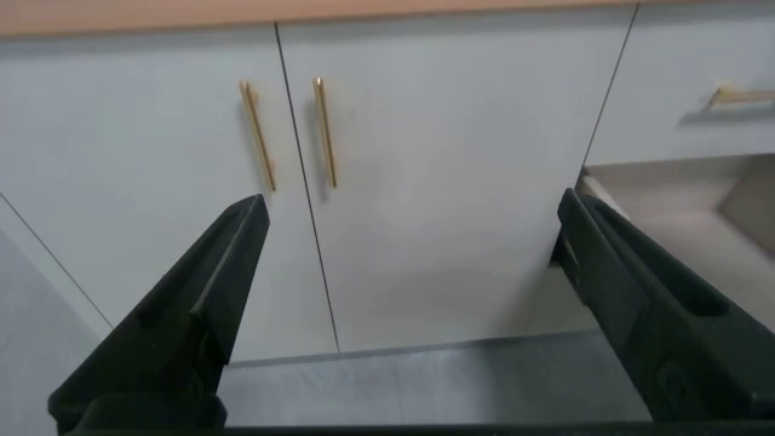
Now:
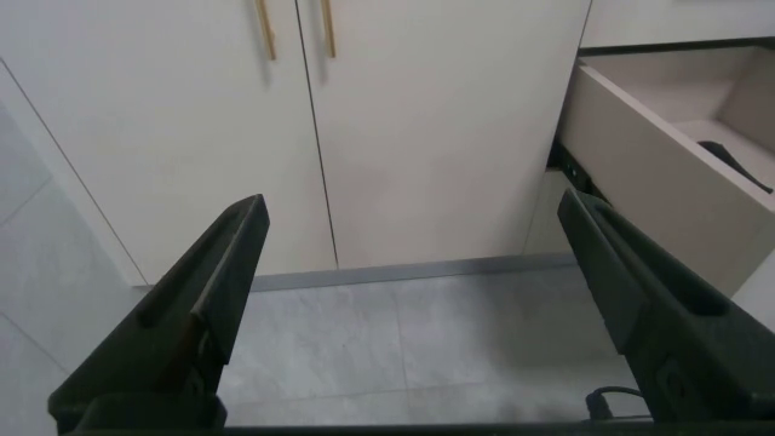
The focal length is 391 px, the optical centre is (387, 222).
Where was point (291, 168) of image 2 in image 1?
[291, 272]
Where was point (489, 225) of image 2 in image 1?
[490, 310]
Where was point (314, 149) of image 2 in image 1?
[314, 255]
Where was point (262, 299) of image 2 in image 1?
[263, 374]
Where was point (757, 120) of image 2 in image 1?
[760, 222]
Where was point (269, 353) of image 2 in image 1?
out of view
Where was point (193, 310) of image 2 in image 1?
on the gripper
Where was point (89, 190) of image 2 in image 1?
[87, 295]
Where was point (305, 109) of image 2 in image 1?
[306, 224]
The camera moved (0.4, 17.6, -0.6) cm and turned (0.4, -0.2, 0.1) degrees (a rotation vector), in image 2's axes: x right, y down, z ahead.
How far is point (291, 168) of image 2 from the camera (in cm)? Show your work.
In image 1: (291, 272)
Lens distortion: small
Corrected for the turn = (291, 272) rotated by (-0.4, 0.2, -0.1) degrees = (292, 275)
Parallax in y = 275 - 168 = 107 px
Pixels from centre = 275 - 222 = 53 px
Depth = (focal length × move down - pixels from centre × move ahead) / parallax = (391 × 17.6 - 53 × (-0.6)) / 107 = (6881.6 - (-31.8)) / 107 = 6913.4 / 107 = 64.6 cm
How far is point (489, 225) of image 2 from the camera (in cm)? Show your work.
In image 1: (490, 310)
Lens distortion: small
Corrected for the turn = (490, 310) rotated by (-0.4, 0.2, -0.1) degrees = (492, 313)
Parallax in y = 313 - 225 = 88 px
Pixels from centre = 313 - 222 = 91 px
Depth = (focal length × move down - pixels from centre × move ahead) / parallax = (391 × 17.6 - 91 × (-0.6)) / 88 = (6881.6 - (-54.6)) / 88 = 6936.2 / 88 = 78.8 cm
